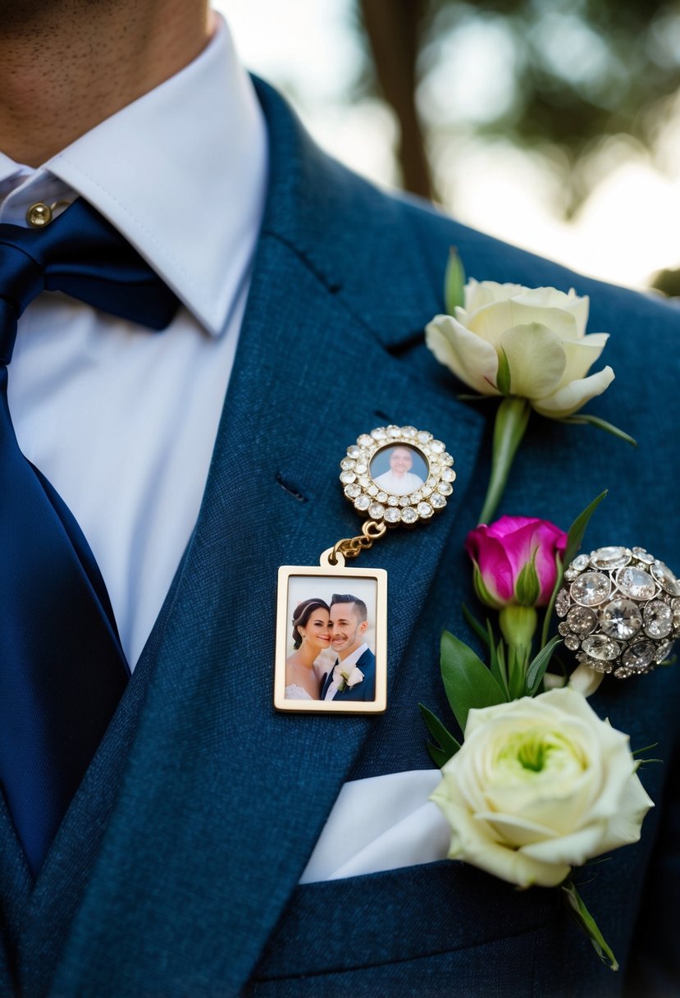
How long is the boutonniere in photo seen at x=600, y=612 in actual size?
1) 220 mm
2) 396 mm
3) 122 mm
=> 1
Which is greater in size, the photo charm pendant or the photo of bride and groom seen at x=331, y=651?
1) the photo of bride and groom
2) the photo charm pendant
=> 2
Does the boutonniere in photo seen at x=600, y=612 surpass 100 mm in width?
1) No
2) Yes
=> 1
